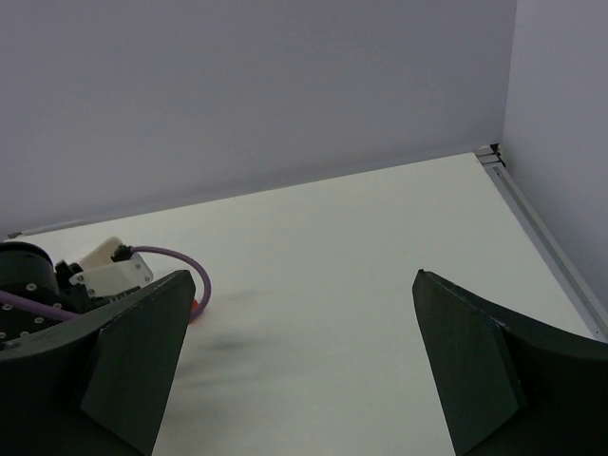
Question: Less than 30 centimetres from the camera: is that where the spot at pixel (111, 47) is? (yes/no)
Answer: no

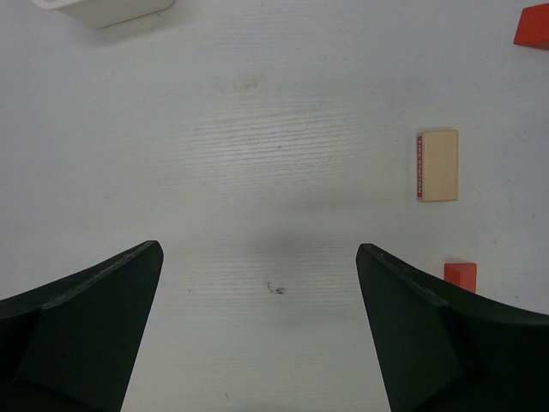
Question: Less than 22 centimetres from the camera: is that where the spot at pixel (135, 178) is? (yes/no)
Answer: no

